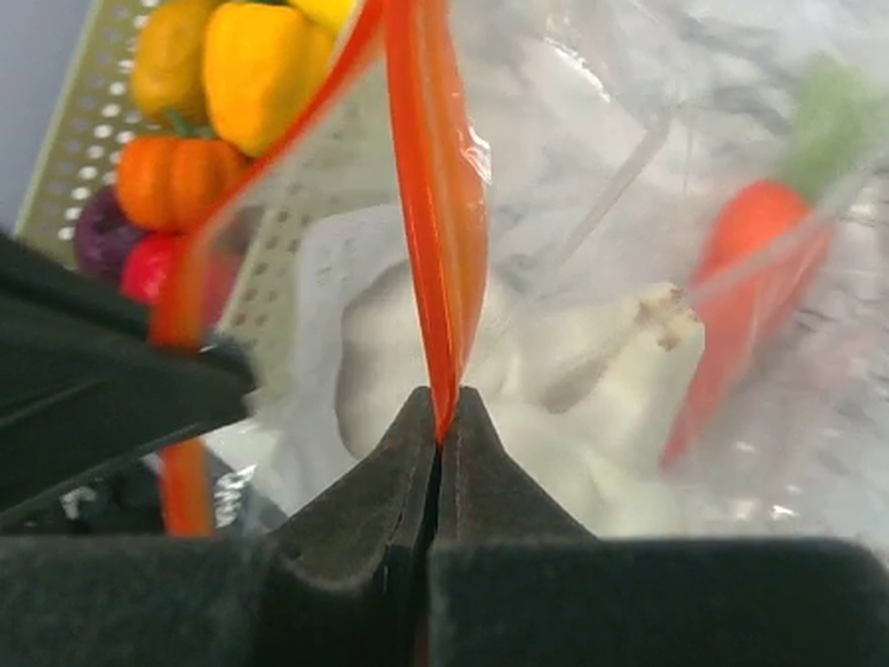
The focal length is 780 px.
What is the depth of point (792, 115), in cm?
32.7
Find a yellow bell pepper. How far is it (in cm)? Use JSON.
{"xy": [266, 56], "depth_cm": 40.2}
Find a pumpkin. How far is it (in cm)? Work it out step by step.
Location: (173, 179)
Opposite edges: (176, 231), (185, 137)
Size in pixels = √((185 − 176)² + (231 − 137)²) = 94 px
Actual size ≈ 5.3 cm
Depth = focal length × actual size ÷ size in pixels = 780 × 5.3 ÷ 94 = 44.0 cm
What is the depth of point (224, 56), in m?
0.418
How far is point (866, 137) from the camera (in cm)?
31.2
